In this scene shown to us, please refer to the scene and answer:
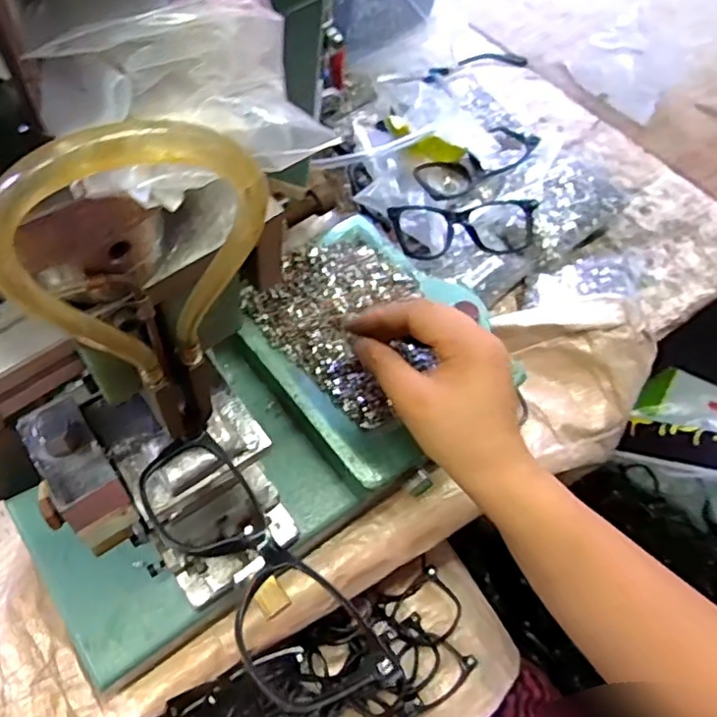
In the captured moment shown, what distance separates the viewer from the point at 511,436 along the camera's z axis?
37.4 cm

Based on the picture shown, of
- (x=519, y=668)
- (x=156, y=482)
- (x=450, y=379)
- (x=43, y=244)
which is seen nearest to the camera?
(x=43, y=244)

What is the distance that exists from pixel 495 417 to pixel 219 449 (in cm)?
16.2

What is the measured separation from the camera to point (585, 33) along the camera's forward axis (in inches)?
35.85

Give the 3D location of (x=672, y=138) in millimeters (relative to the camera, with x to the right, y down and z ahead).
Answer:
(358, -261, 828)

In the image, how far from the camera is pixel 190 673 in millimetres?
397

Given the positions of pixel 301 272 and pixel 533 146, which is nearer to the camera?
pixel 301 272

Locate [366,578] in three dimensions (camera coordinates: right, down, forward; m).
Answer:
(0.001, 0.165, 0.463)

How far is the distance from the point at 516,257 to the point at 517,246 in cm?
1.8

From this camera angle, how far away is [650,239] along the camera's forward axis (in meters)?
0.696

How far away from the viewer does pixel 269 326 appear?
463 mm

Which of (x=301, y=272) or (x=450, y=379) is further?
(x=301, y=272)

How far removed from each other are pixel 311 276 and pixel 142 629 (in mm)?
281

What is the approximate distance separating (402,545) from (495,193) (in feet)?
1.196

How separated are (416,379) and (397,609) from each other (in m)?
0.275

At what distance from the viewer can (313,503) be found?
1.405 ft

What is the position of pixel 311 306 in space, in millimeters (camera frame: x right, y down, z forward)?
(-41, -39, 468)

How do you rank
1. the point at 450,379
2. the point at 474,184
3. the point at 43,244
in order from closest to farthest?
the point at 43,244
the point at 450,379
the point at 474,184

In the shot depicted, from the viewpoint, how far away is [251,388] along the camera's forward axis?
0.470 meters

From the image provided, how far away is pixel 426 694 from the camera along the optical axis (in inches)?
20.37

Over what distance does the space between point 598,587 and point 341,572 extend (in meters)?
0.167

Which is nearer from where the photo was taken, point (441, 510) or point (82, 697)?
point (82, 697)

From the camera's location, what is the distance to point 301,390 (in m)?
0.441
